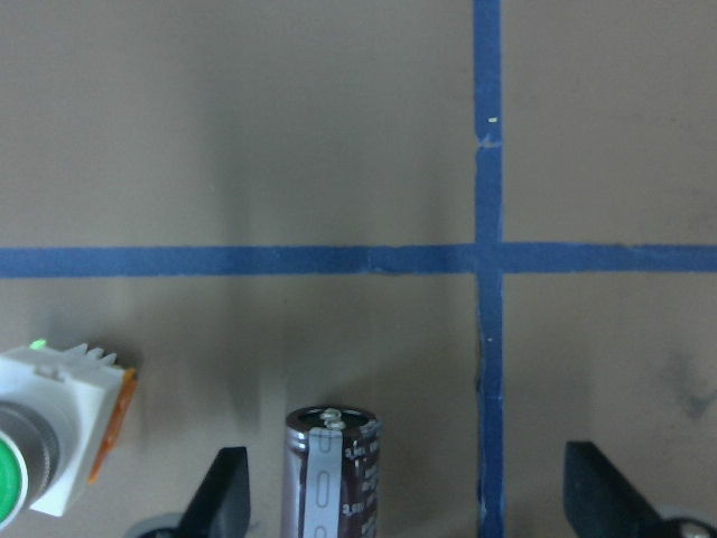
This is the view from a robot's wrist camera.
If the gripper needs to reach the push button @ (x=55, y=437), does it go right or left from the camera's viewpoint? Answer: Left.
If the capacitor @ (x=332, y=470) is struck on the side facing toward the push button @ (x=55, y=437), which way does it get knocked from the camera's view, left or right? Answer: Right.
